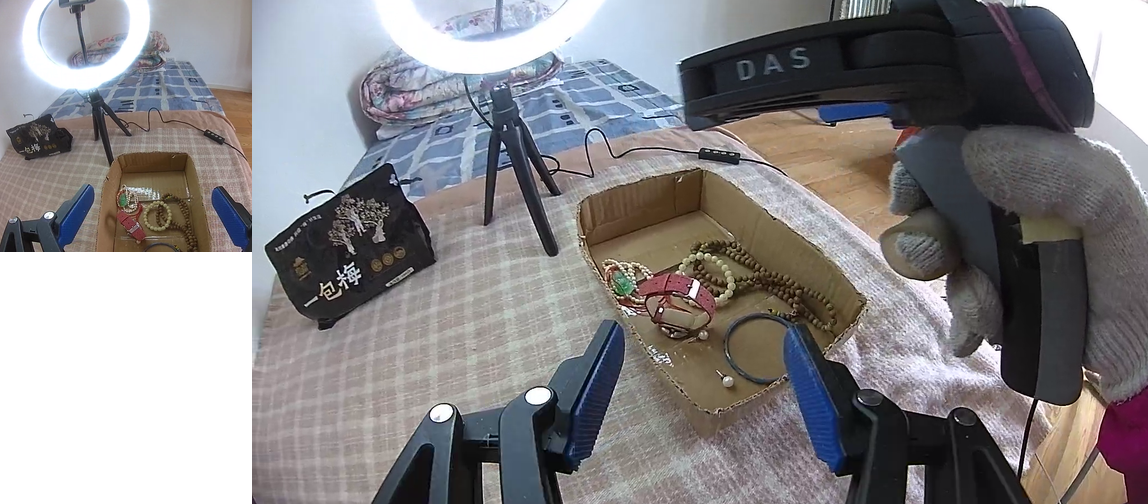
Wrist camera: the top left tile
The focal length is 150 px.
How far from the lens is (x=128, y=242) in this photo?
0.685ft

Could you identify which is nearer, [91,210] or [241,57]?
[91,210]

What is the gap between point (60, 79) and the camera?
29.0 centimetres

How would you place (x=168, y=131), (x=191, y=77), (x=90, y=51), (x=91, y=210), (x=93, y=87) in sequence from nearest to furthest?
(x=91, y=210), (x=93, y=87), (x=168, y=131), (x=191, y=77), (x=90, y=51)

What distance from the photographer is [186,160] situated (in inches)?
11.53

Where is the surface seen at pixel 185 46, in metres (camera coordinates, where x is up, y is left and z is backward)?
(0.852, -0.573, -1.279)

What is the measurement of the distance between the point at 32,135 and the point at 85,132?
0.199 metres

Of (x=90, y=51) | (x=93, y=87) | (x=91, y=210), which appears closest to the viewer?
(x=91, y=210)

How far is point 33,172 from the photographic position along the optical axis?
1.343 ft

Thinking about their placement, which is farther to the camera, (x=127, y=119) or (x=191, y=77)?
(x=191, y=77)

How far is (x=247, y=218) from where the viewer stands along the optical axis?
0.152 feet

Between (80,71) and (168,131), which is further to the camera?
(168,131)

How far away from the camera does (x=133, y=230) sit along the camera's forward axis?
189 mm

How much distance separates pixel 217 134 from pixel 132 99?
17.53 inches

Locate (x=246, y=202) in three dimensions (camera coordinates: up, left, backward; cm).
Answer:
(-16.3, -25.7, -20.5)

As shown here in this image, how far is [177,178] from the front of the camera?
0.992 feet

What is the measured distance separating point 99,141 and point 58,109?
1.566ft

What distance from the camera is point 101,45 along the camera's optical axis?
0.959m

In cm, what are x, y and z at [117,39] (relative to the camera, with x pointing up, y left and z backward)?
(63.5, 8.7, -93.7)

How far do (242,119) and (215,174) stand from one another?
3.219ft

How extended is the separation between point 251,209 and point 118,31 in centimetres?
165.4

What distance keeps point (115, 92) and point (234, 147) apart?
0.661 m

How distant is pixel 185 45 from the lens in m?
1.271
